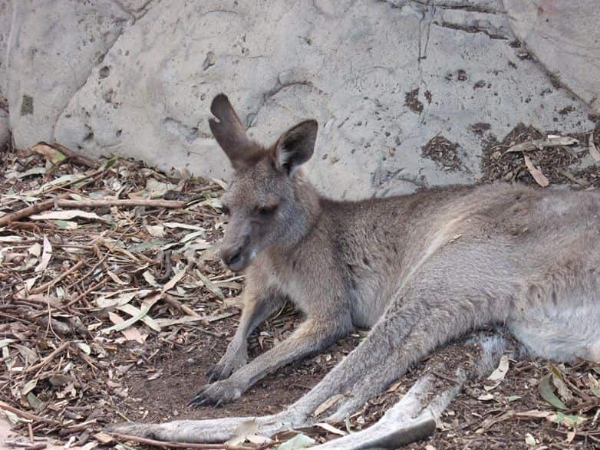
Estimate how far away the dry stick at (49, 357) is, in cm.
439.1
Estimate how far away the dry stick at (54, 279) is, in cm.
502.3
